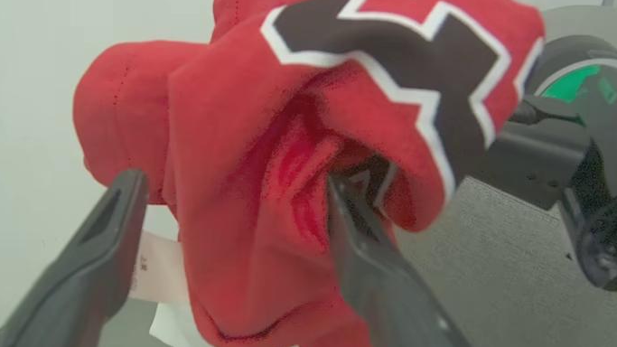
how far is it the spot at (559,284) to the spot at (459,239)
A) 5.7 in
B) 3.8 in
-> B
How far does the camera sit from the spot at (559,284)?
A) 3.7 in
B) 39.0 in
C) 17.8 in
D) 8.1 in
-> C
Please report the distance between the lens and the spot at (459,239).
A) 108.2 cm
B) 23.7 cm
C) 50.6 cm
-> C
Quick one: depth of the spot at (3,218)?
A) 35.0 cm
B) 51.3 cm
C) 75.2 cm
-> B
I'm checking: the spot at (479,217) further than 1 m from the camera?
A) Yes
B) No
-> B
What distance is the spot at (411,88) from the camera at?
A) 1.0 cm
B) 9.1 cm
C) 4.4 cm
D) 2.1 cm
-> B
